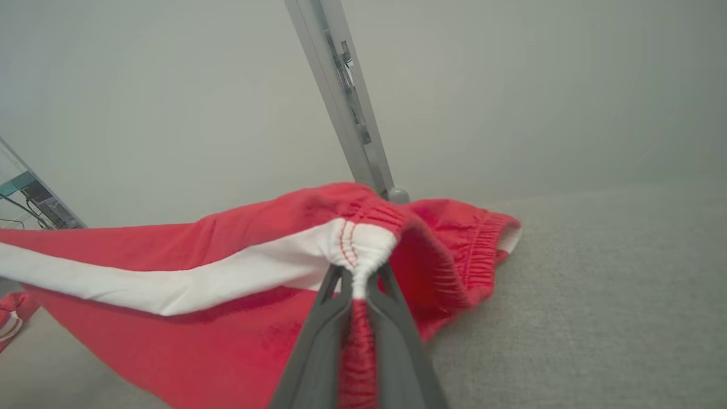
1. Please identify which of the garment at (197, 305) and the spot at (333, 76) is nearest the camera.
garment at (197, 305)
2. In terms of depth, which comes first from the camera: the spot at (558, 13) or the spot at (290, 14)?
spot at (558, 13)
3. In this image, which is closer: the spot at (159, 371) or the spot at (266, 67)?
spot at (159, 371)
